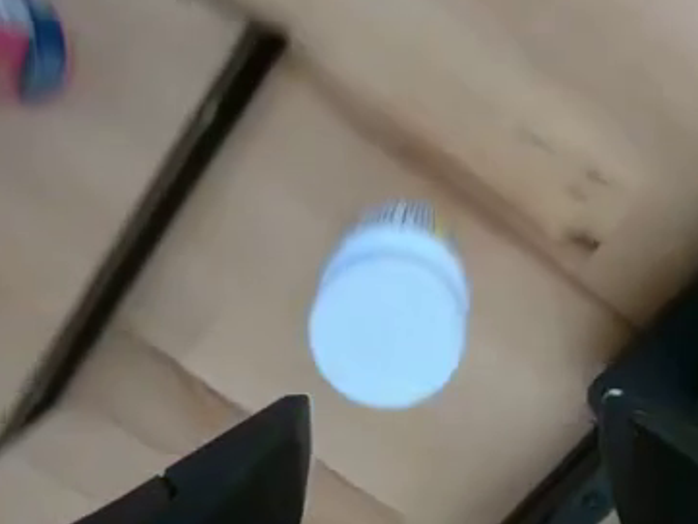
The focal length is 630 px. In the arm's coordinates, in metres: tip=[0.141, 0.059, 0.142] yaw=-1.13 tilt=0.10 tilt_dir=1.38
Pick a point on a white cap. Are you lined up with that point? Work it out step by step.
White cap: pixel (389, 316)
Spot straight below the gripper: (462, 302)
Offset right in the image ~ -0.020 m
Offset up in the image ~ -0.003 m
Image right, in the arm's axes = (cos(yaw), sin(yaw)) = (cos(-1.13), sin(-1.13)) = (0.427, -0.904)
Image up, in the arm's axes = (-sin(yaw), cos(yaw)) = (0.904, 0.427)
Move = offset right * image right + offset up * image up = -0.020 * (0.427, -0.904) + (-0.003) * (0.904, 0.427) = (-0.011, 0.017) m
Goal = tip + move = (0.141, 0.059) + (-0.011, 0.017) = (0.130, 0.076) m
Length of the move = sqrt((-0.011)**2 + 0.017**2) = 0.02025 m
Lined up (within 0.02 m)? 0.02025 >= 0.02, so no
